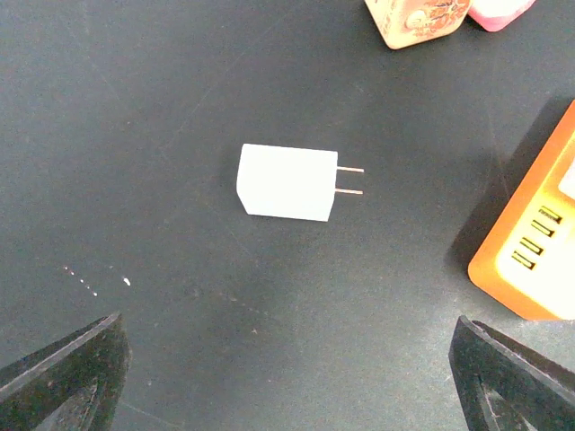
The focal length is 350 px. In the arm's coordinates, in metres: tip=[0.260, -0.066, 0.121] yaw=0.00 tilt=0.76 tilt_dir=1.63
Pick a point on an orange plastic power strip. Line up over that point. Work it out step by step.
Orange plastic power strip: at (524, 262)
Going straight down, the gripper lands at: (301, 334)
Offset right in the picture ≈ 0.117 m
Offset up in the picture ≈ 0.037 m
Picture right, in the arm's axes = (cos(yaw), sin(yaw)) = (cos(0.00), sin(0.00)) = (1.000, 0.000)
Picture up, in the arm's axes = (-sin(yaw), cos(yaw)) = (0.000, 1.000)
Move = offset right · picture right + offset up · picture up = 0.117 · (1.000, 0.000) + 0.037 · (0.000, 1.000) = (0.117, 0.037) m
Goal = tip + move = (0.260, -0.066) + (0.117, 0.037) = (0.377, -0.029) m
Distance to move = √(0.117² + 0.037²) = 0.123 m
Lined up to begin with (within 0.02 m)? 0.123 ≥ 0.02, so no
